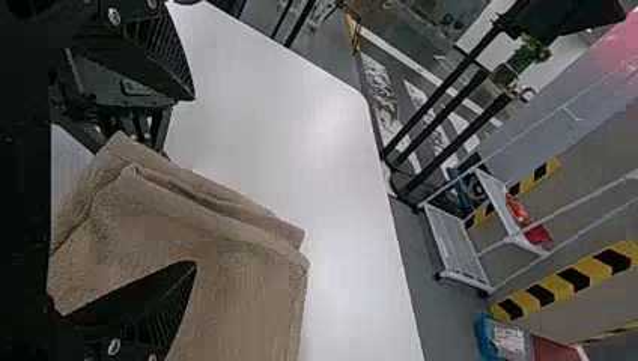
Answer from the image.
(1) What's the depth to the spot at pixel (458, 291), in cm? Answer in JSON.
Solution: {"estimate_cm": 190.6}
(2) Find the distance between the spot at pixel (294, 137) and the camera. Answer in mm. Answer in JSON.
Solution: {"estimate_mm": 504}
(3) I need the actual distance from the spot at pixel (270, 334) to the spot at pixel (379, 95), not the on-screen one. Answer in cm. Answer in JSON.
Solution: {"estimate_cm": 342.6}
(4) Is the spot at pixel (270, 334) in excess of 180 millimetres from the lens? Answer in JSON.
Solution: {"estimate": true}
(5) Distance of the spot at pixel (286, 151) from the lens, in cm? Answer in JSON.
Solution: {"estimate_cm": 47.1}
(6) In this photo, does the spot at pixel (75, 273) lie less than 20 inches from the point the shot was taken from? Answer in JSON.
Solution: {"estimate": true}
